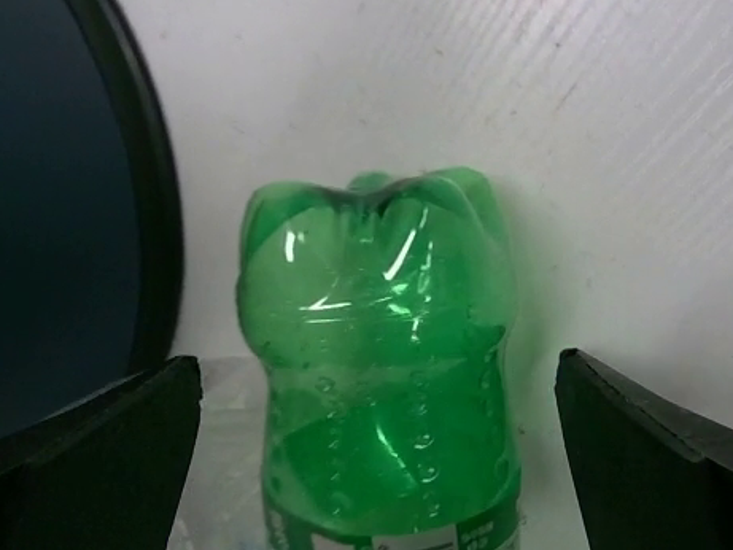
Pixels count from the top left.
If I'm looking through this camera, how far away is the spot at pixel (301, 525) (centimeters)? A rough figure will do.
13 cm
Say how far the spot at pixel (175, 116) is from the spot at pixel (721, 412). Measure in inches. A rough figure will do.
7 in
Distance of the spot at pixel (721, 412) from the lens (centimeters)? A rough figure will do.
14 cm
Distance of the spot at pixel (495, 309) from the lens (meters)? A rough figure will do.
0.13 m
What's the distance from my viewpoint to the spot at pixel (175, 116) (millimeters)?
197 mm
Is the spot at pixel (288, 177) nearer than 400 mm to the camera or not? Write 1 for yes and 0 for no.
1
